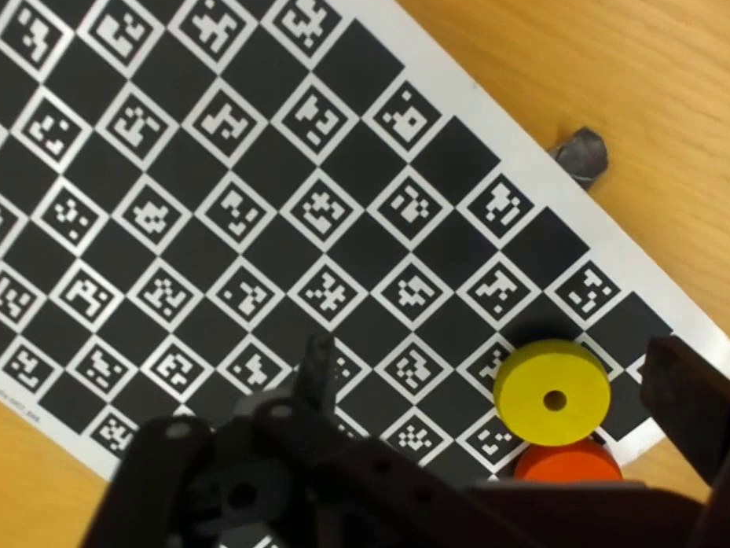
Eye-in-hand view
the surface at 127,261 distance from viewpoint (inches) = 8
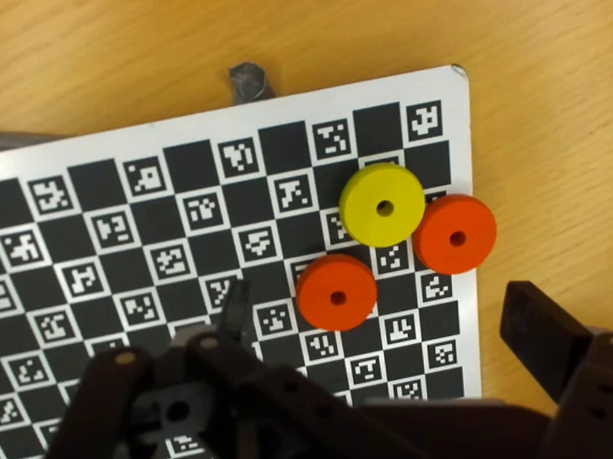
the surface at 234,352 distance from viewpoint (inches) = 4
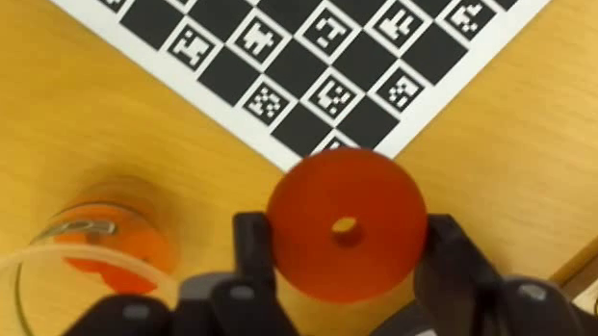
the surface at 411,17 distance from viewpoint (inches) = 11
